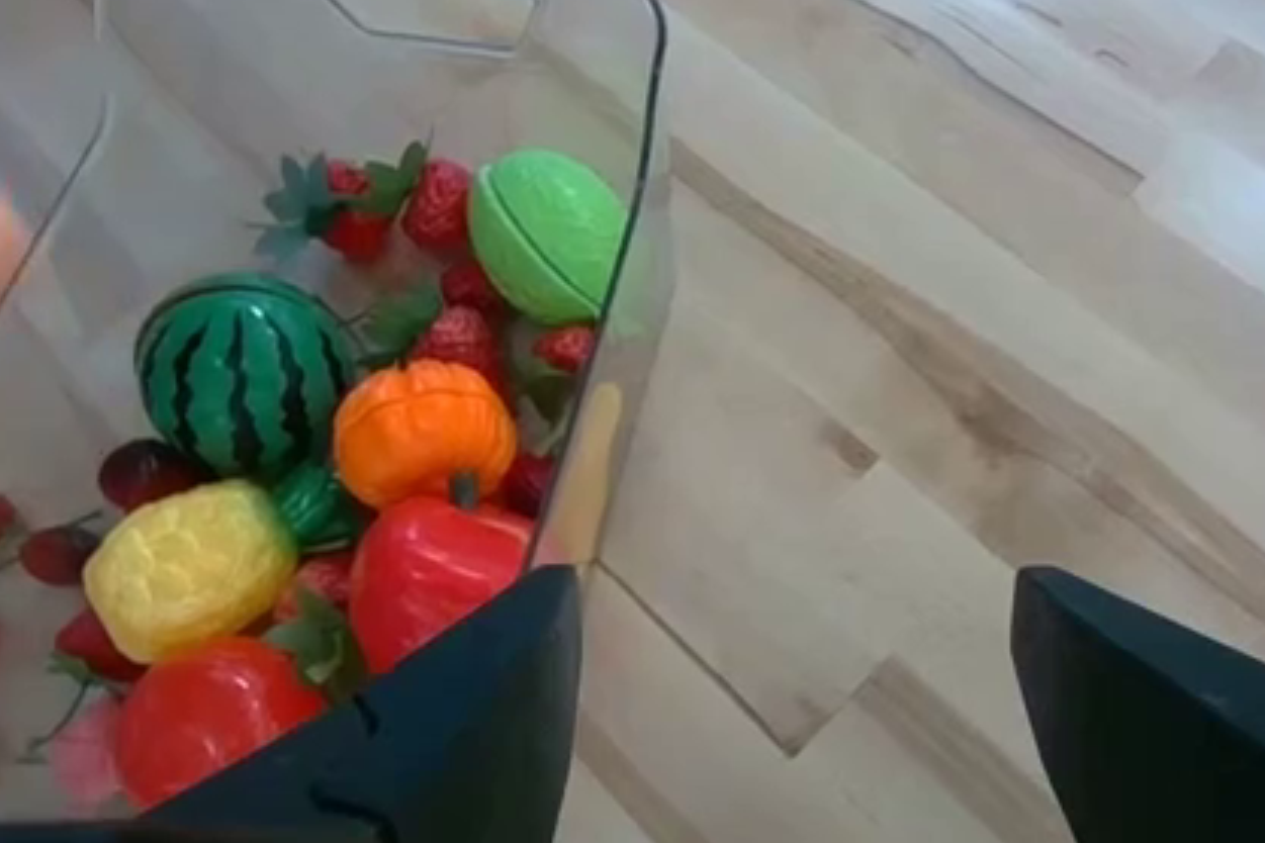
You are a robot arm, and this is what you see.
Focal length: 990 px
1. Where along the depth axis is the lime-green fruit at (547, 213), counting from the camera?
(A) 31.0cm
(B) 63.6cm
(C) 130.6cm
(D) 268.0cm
(A) 31.0cm
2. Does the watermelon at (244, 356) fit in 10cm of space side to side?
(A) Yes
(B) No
(A) Yes
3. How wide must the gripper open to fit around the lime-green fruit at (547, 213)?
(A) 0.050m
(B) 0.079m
(A) 0.050m
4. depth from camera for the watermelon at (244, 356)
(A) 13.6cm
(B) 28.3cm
(B) 28.3cm
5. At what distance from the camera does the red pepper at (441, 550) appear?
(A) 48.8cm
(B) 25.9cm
(B) 25.9cm
